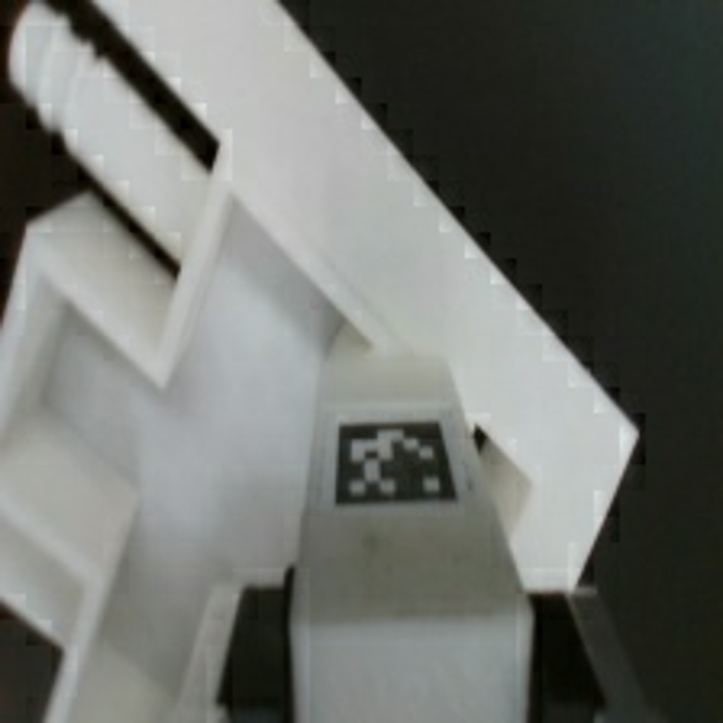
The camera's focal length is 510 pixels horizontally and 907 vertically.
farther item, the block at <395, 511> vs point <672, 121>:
Point <672, 121>
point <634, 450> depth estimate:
6.5in
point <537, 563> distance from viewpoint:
5.3in
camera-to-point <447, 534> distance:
2.9in
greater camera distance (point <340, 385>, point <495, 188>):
Point <495, 188>
